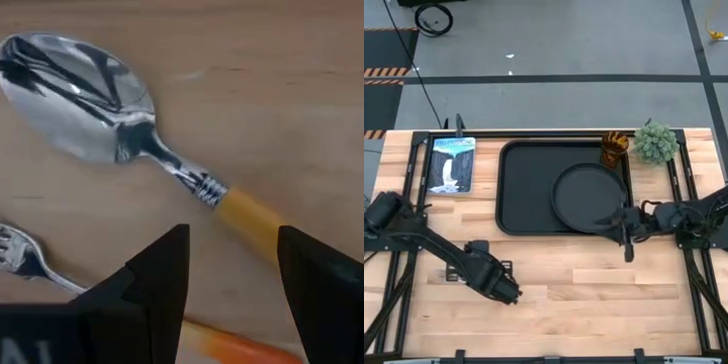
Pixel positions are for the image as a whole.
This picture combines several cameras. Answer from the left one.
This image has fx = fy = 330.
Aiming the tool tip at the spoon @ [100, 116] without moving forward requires 0.052 meters left and 0.037 meters up.
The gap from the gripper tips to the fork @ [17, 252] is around 0.101 meters.
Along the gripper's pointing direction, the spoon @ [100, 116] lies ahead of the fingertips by 0.032 meters.
